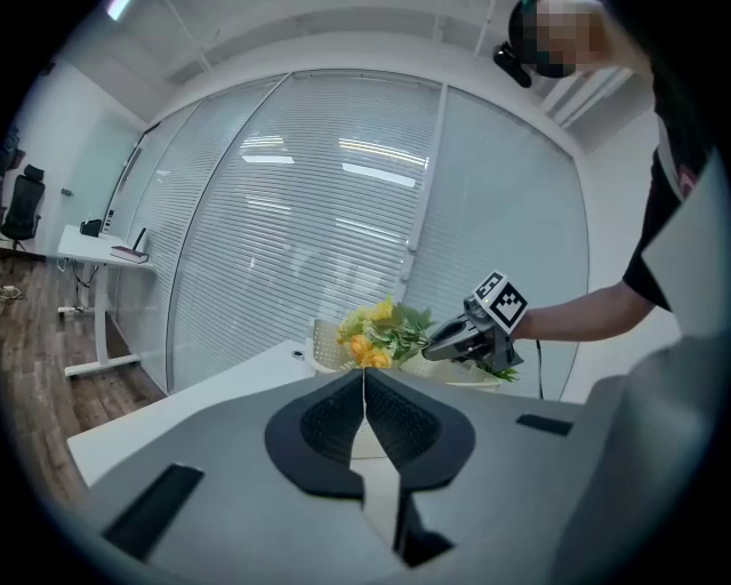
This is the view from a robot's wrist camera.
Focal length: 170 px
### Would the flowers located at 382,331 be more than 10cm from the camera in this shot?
Yes.

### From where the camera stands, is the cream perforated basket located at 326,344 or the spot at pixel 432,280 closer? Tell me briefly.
It looks like the cream perforated basket located at 326,344 is nearer.

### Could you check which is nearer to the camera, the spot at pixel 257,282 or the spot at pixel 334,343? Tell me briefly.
The nearer one is the spot at pixel 334,343.

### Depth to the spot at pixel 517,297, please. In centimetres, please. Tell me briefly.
Around 20.4cm.

